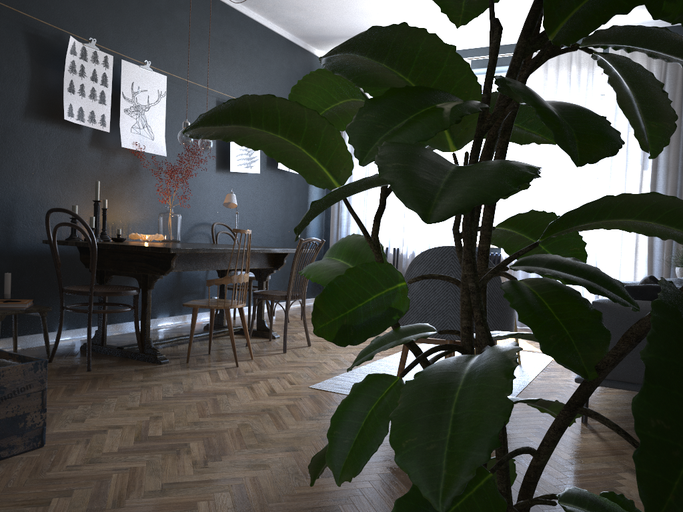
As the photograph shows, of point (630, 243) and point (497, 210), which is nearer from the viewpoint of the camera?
point (630, 243)

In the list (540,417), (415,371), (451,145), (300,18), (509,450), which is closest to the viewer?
(451,145)

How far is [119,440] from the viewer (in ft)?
7.51

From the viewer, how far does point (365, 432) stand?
2.10 feet

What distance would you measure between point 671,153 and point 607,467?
4.11 metres

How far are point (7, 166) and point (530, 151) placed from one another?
4607 millimetres

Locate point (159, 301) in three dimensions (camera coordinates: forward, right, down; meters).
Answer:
(4.98, -1.53, 0.30)

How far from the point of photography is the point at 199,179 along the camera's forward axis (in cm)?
532

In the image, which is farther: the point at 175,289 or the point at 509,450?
the point at 175,289

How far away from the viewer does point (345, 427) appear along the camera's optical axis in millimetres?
667

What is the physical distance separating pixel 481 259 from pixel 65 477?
1746mm

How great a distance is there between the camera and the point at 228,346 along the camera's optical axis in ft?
14.1

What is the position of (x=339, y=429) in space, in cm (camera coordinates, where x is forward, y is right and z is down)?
(67, 0, 19)

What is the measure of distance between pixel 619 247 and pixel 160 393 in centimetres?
449

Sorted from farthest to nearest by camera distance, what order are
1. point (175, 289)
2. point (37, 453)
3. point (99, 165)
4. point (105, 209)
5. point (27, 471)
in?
1. point (175, 289)
2. point (99, 165)
3. point (105, 209)
4. point (37, 453)
5. point (27, 471)

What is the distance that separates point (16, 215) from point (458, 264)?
9.42 feet

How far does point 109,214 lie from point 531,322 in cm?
435

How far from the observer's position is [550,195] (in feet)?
19.2

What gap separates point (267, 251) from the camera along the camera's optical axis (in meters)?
4.16

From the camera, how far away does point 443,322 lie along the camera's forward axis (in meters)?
2.86

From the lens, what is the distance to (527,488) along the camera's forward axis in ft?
2.32

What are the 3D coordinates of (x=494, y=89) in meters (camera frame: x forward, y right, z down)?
(6.52, 1.69, -1.94)
